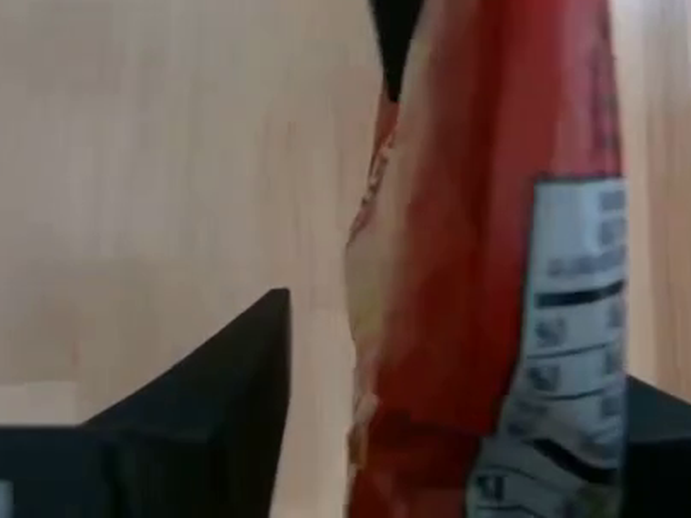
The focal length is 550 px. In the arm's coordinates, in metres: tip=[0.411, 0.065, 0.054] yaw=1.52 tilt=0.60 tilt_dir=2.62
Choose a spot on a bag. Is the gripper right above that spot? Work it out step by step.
Bag: at (500, 245)
Going straight down, the gripper lands at: (378, 307)
Gap right in the image ~ -0.011 m (measured in the arm's xy plane; from this camera angle, the point appears right of the landing spot)
Gap up in the image ~ 0.005 m
Image right, in the arm's axes = (cos(yaw), sin(yaw)) = (cos(1.52), sin(1.52)) = (0.051, 0.999)
Image up, in the arm's axes = (-sin(yaw), cos(yaw)) = (-0.999, 0.051)
Move = gap right * image right + gap up * image up = -0.011 * (0.051, 0.999) + 0.005 * (-0.999, 0.051) = (-0.006, -0.011) m
New position = tip + move = (0.411, 0.065) + (-0.006, -0.011) = (0.405, 0.054) m
Distance to move = sqrt((-0.006)**2 + (-0.011)**2) = 0.013 m
Lined up (within 0.02 m)? 0.013 < 0.02, so yes
